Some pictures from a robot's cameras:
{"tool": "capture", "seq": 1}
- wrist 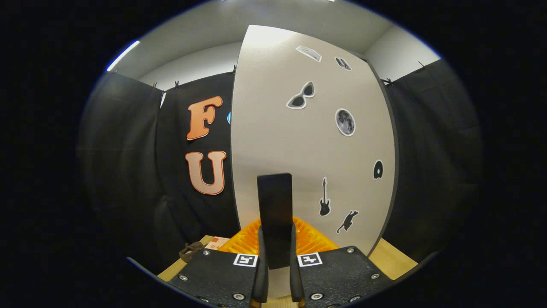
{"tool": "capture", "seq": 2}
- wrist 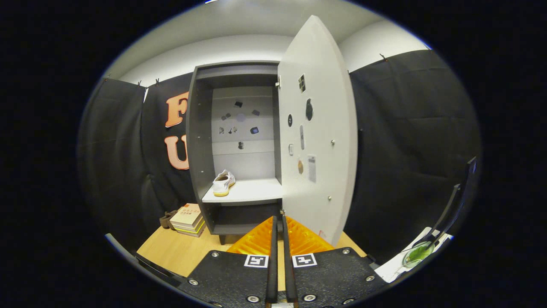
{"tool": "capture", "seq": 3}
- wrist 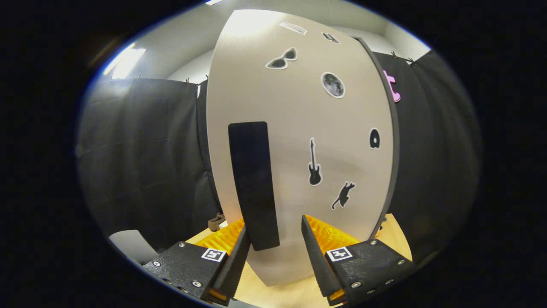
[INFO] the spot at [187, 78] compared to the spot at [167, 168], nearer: spot at [167, 168]
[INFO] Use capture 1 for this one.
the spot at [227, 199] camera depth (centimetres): 80.2
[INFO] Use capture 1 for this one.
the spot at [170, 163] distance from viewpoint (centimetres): 80.6
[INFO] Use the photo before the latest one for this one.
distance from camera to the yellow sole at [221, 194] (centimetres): 52.7
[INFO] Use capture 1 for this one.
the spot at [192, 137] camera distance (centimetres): 81.0
